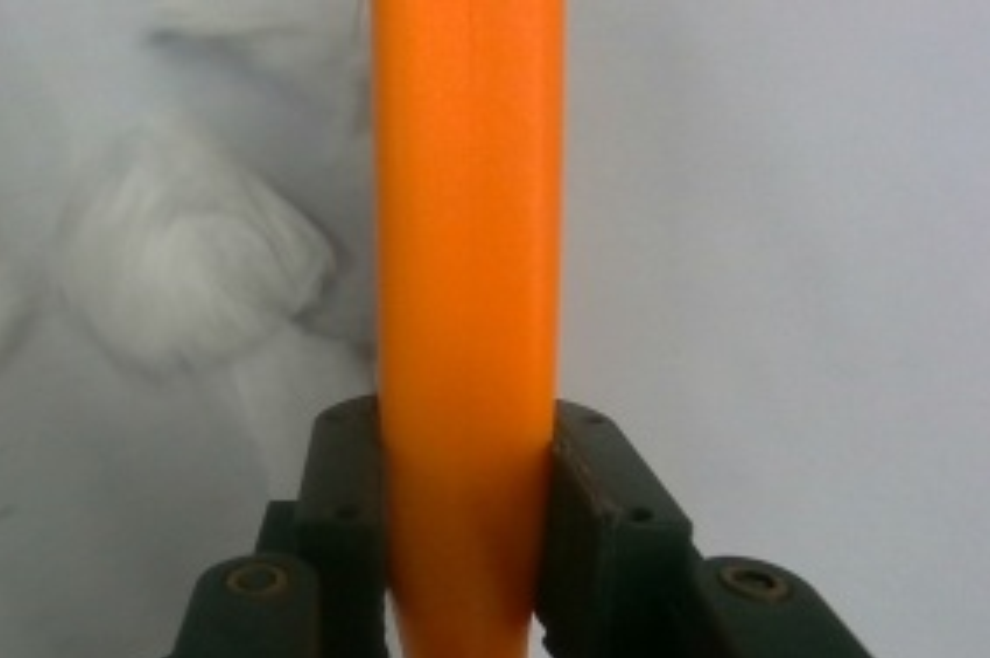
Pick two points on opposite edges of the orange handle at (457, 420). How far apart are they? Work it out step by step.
Actual span ≈ 2.0 cm
Endpoints: (383, 420), (550, 420)
Span in pixels = 550 − 383 = 167 px
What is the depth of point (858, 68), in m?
0.172
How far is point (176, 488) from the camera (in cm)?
15.4
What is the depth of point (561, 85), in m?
0.084
